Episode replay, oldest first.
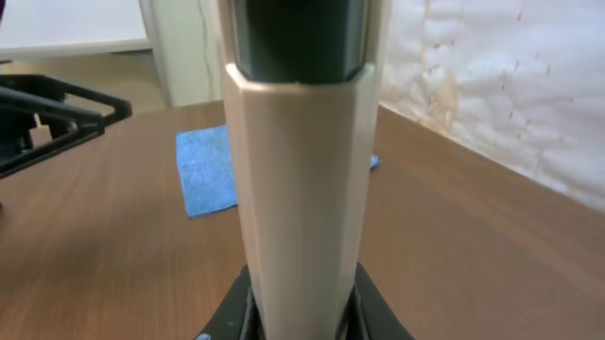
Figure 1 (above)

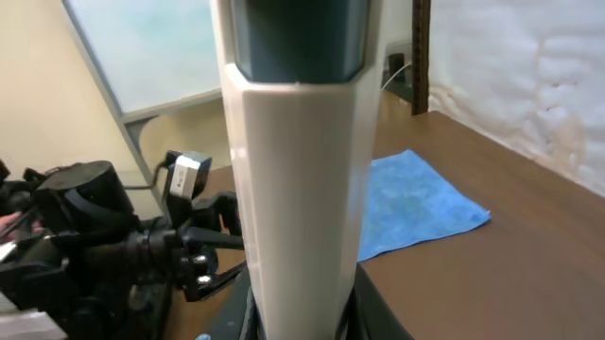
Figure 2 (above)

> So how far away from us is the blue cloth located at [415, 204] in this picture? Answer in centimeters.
around 59 cm
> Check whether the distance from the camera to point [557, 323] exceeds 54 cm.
no
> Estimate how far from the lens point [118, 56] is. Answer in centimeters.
around 120 cm
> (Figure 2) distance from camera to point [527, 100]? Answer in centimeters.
around 62 cm
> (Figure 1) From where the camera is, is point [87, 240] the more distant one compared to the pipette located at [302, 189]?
yes
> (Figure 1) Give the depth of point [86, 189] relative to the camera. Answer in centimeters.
around 49 cm
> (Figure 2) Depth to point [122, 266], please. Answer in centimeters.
around 31 cm
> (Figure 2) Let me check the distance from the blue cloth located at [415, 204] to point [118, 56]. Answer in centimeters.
around 122 cm
